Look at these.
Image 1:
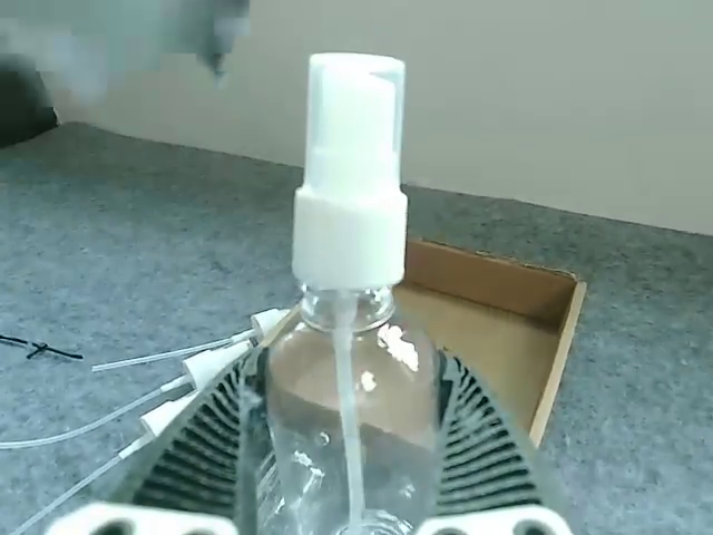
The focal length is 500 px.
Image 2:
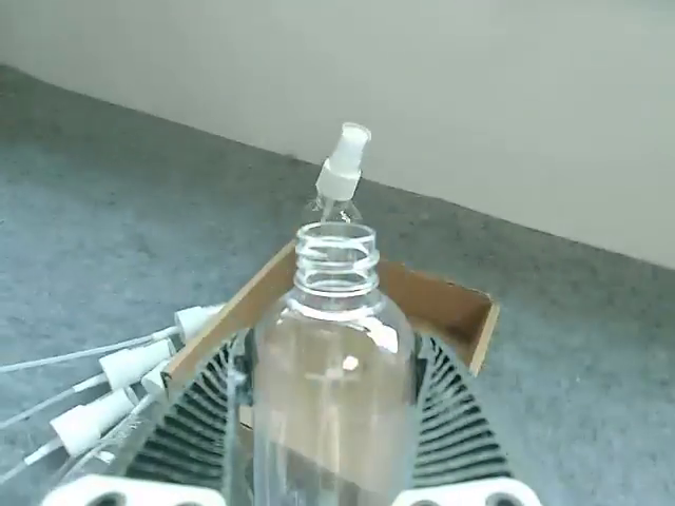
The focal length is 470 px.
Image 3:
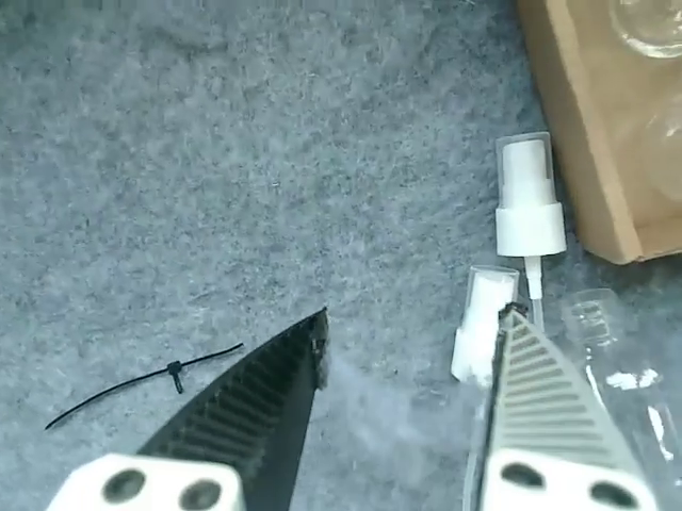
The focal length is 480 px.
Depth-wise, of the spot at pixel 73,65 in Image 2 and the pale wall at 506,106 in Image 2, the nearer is the pale wall at 506,106 in Image 2.
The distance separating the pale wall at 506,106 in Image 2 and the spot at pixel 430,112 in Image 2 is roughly 65 mm.
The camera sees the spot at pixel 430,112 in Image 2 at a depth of 429 mm.
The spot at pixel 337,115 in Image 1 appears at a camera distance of 83 mm.
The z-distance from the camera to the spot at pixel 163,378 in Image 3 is 216 mm.
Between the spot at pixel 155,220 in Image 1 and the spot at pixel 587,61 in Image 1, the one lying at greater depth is the spot at pixel 155,220 in Image 1.
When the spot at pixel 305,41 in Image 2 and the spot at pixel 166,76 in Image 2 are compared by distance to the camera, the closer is the spot at pixel 305,41 in Image 2.
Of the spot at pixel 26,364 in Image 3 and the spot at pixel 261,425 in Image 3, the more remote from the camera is the spot at pixel 26,364 in Image 3.
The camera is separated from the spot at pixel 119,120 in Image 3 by 202 mm.
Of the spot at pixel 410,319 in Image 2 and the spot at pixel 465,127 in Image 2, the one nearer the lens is the spot at pixel 410,319 in Image 2.
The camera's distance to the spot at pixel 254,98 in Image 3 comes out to 191 mm.
